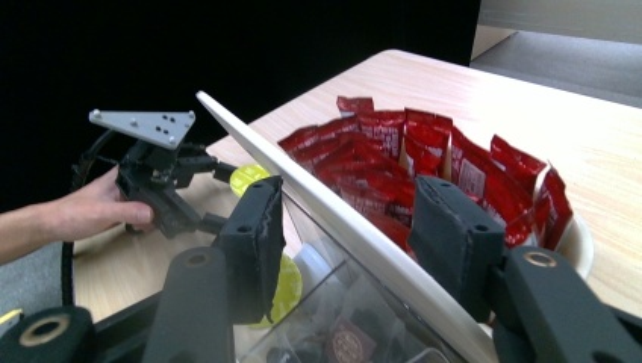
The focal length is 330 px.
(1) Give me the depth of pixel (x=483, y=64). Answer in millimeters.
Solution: 1759mm
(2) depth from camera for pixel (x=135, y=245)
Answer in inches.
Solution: 15.3in
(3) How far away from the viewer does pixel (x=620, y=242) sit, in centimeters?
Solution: 26.0cm
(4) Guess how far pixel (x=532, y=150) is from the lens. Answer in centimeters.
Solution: 35.4cm
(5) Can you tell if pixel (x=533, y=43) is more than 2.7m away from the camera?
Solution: no
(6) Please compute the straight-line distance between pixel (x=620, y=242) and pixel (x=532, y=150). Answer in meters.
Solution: 0.125m
